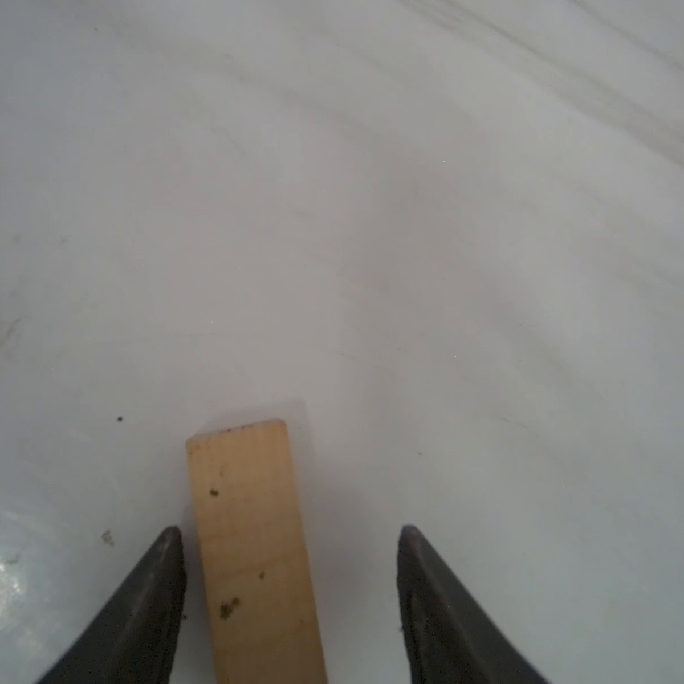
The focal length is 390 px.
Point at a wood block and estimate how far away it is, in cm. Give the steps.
Pixel: (266, 639)
Endpoints: (202, 567), (306, 550)
Span in pixels = √((306 − 202)² + (567 − 550)²) = 105 px
Actual span ≈ 2.4 cm
Distance = focal length × actual span / span in pixels = 390 × 2.4 / 105 = 8.9 cm
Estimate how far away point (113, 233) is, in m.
0.107
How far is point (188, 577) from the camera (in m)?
0.099
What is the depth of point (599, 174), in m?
0.146
